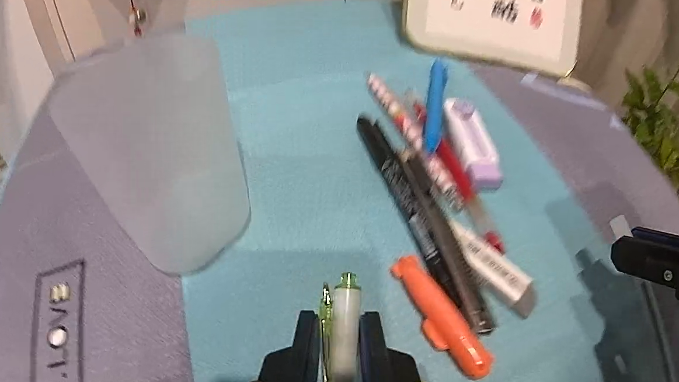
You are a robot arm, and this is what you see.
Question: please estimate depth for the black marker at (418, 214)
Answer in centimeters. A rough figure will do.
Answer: 18 cm

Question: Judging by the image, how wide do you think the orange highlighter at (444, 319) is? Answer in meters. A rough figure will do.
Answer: 0.02 m

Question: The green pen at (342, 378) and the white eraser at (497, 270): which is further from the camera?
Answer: the white eraser

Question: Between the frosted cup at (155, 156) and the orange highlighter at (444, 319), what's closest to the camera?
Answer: the frosted cup

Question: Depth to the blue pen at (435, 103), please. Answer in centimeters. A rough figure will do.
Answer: 23 cm

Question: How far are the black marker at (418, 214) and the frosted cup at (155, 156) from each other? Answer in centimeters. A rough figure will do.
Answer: 13 cm

